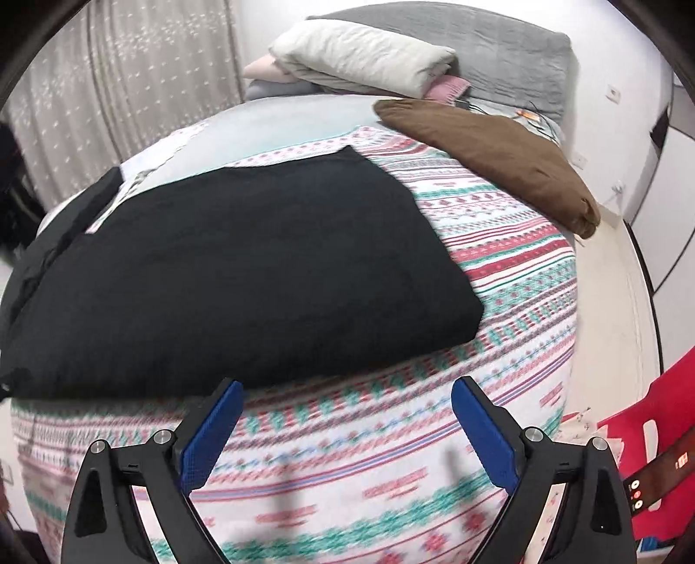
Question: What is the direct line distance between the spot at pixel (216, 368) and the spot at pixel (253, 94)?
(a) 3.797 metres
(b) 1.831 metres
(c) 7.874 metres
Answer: b

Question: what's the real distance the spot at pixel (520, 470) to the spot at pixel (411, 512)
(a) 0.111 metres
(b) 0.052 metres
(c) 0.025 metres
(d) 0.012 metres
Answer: a

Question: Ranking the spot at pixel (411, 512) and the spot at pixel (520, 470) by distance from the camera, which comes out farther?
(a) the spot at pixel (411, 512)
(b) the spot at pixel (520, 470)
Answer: a

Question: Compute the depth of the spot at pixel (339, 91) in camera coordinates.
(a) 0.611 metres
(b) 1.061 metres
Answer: b

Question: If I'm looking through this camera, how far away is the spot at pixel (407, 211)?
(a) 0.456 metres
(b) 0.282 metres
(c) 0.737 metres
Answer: b

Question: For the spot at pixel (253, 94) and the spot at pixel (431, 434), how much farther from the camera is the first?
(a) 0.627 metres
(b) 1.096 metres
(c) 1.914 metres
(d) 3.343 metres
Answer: b

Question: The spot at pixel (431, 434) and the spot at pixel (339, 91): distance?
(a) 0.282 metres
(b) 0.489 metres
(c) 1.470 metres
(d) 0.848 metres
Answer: c

